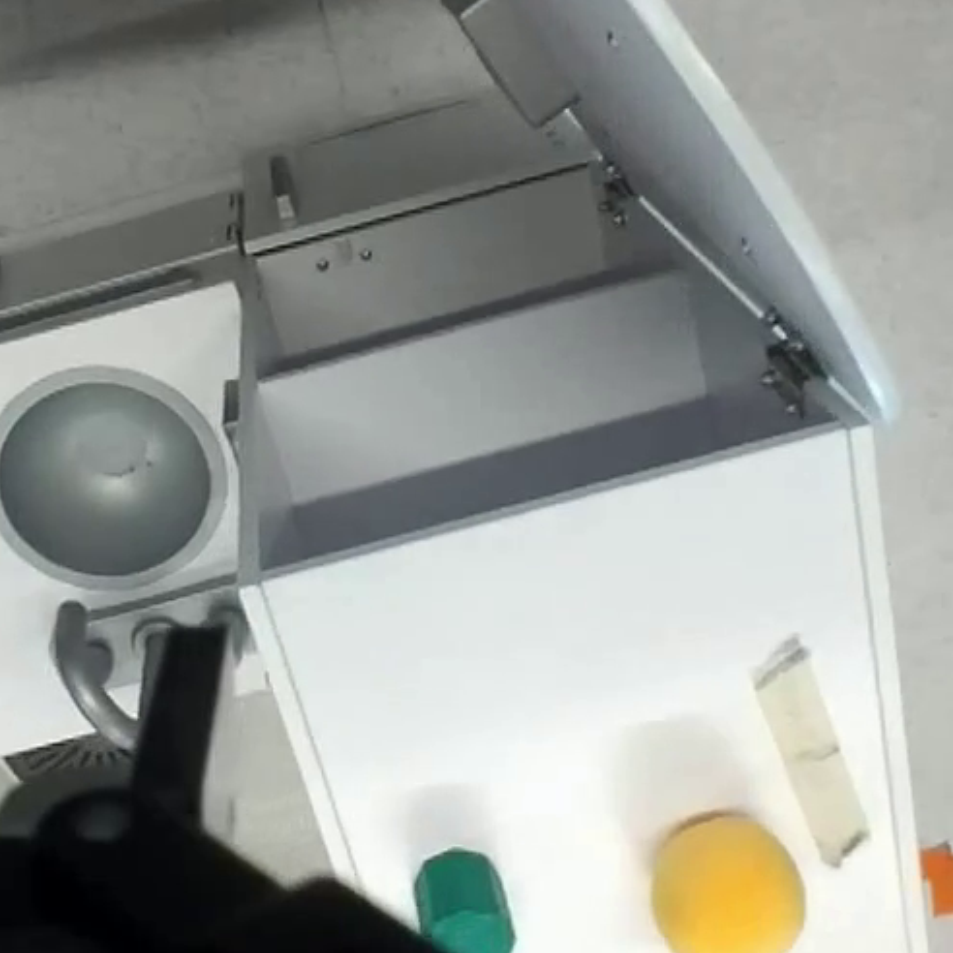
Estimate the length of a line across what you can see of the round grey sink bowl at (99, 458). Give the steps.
True size ≈ 15.5 cm
Edge pixels: (105, 368), (105, 587)
Apparent size = 587 − 368 = 219 px
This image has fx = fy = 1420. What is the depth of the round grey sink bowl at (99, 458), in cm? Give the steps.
Distance = focal length × true size / apparent size = 1420 × 15.5 / 219 = 100.5 cm
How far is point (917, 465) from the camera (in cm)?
149.9
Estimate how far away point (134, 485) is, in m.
0.975
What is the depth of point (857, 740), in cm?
62.1
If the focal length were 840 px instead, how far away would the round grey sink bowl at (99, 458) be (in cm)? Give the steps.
Distance = focal length × true size / apparent size = 840 × 15.5 / 219 = 59.5 cm
